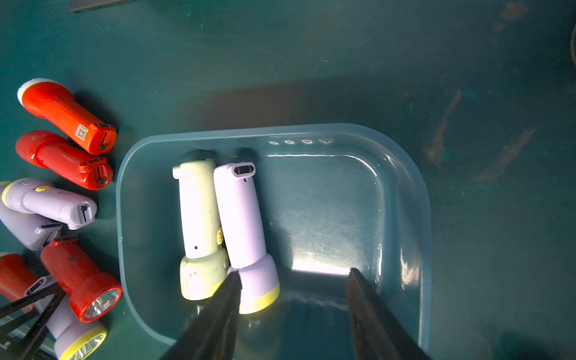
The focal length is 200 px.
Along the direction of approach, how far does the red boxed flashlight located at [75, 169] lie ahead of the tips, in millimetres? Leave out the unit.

153

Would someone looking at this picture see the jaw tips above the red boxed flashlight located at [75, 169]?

no

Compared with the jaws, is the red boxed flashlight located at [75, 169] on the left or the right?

left

